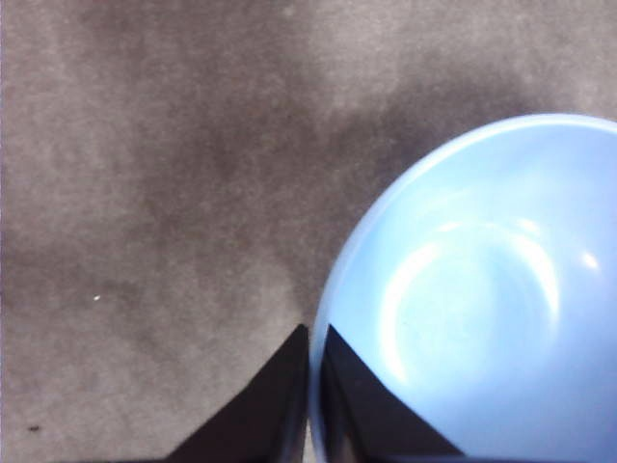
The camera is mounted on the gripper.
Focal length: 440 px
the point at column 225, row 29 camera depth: 157 millimeters
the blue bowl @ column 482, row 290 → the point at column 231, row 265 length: 94 millimeters
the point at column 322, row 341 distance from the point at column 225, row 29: 117 millimeters
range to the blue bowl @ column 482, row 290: 166 millimeters
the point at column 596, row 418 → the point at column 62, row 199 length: 199 millimeters
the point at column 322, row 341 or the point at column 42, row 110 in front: The point at column 322, row 341
